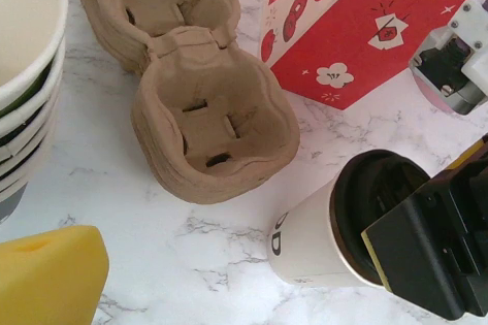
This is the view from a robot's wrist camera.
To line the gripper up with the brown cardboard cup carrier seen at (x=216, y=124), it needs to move 0.075 m left.
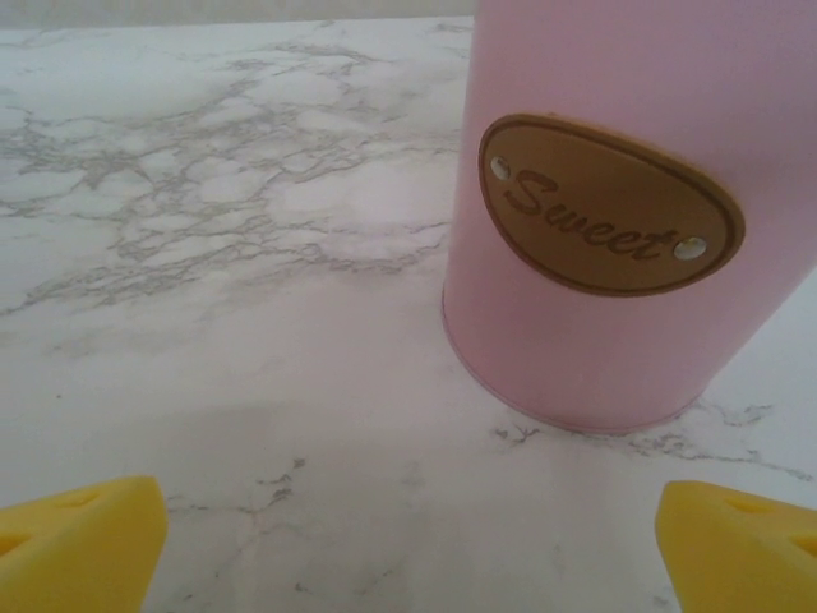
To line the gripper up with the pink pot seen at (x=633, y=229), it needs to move 0.045 m right.
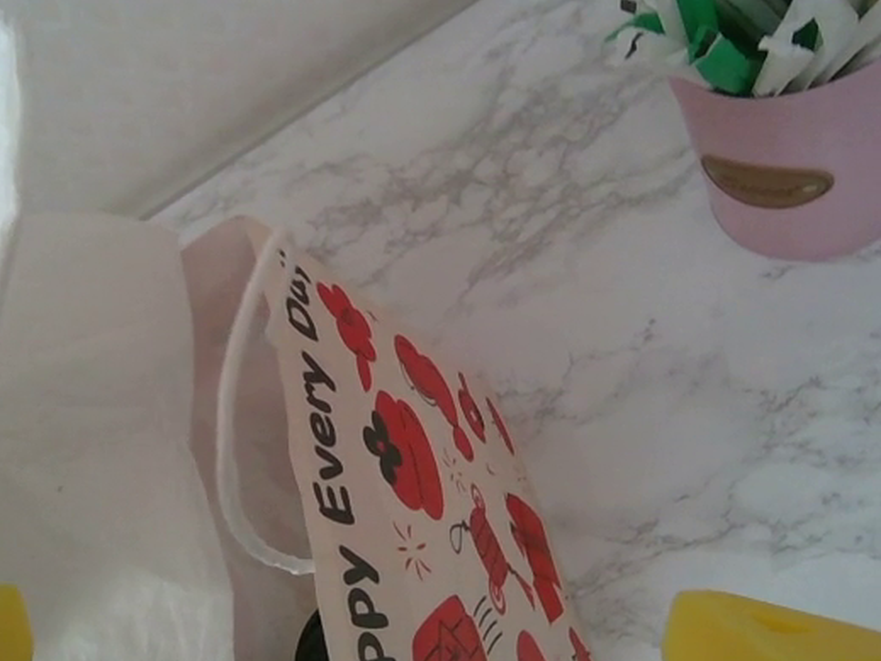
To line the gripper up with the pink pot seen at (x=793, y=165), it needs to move 0.199 m right.
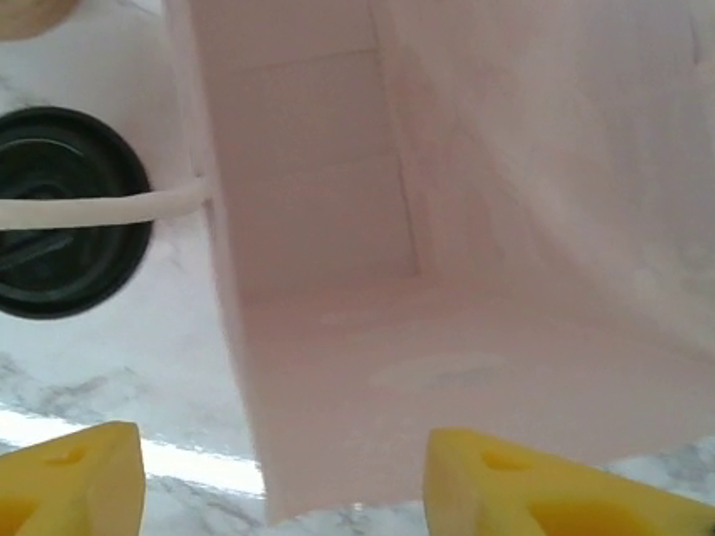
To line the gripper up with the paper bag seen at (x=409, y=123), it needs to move 0.067 m right.
